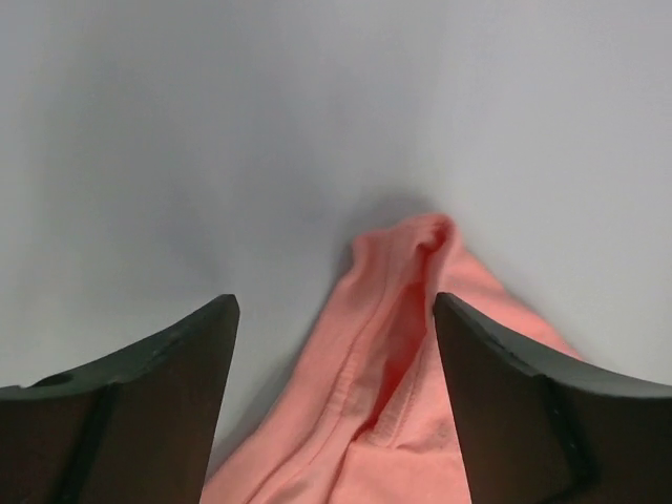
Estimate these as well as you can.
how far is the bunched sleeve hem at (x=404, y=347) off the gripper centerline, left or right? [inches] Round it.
Right: 1 inch

